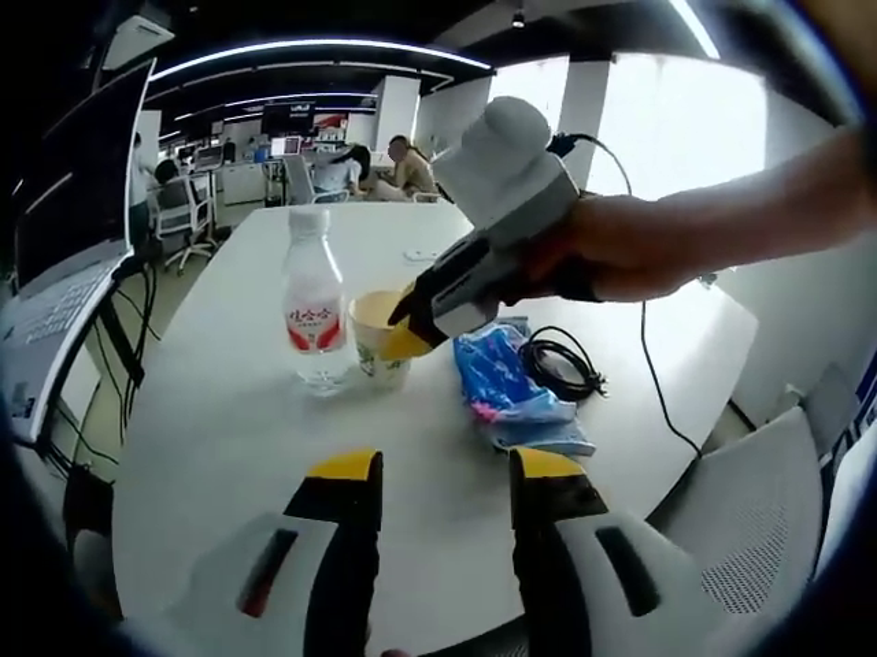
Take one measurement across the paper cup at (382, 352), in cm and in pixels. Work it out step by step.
Real span ≈ 9.7 cm
Endpoints: (373, 291), (387, 387)
Apparent span = √((387 − 373)² + (387 − 291)²) = 97 px
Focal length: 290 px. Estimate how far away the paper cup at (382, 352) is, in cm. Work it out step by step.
Distance = focal length × real span ÷ apparent span = 290 × 9.7 ÷ 97 = 29.0 cm
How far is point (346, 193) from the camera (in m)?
2.122
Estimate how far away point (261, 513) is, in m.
0.149
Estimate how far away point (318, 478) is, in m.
0.075
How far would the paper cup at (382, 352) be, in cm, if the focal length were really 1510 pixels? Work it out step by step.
Distance = focal length × real span ÷ apparent span = 1510 × 9.7 ÷ 97 = 151.0 cm
